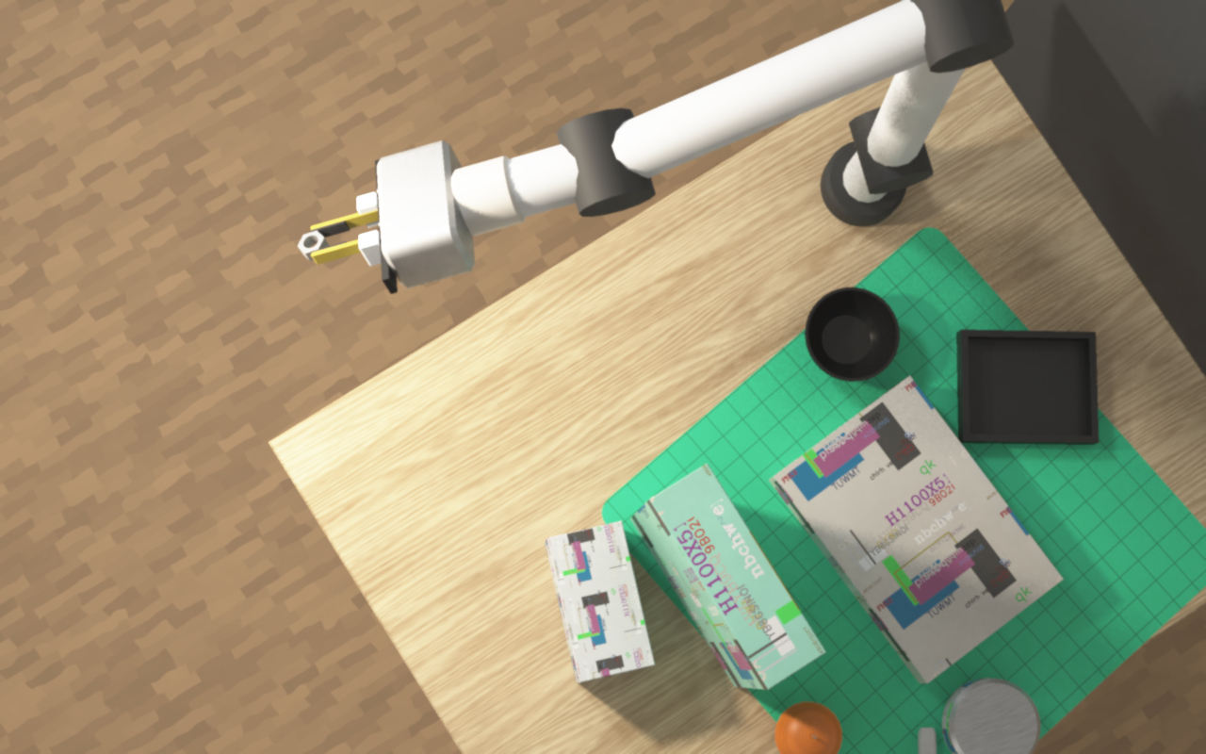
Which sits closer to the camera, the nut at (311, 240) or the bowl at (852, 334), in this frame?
The nut
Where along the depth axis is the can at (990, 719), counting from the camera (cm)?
~180 cm
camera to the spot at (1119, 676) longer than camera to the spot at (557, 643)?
Yes
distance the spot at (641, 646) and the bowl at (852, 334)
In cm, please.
~37 cm
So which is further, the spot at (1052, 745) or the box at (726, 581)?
The spot at (1052, 745)
